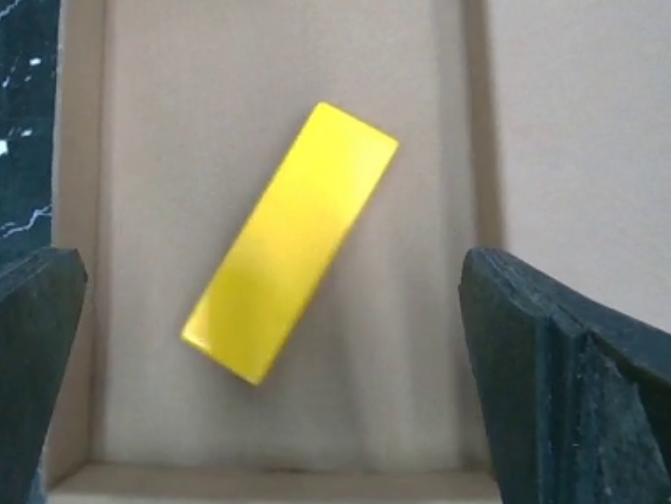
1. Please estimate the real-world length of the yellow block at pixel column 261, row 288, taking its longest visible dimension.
roughly 0.086 metres
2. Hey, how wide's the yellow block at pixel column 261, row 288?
roughly 0.029 metres
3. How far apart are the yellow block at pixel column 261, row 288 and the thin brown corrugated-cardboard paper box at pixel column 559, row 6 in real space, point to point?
roughly 0.125 metres
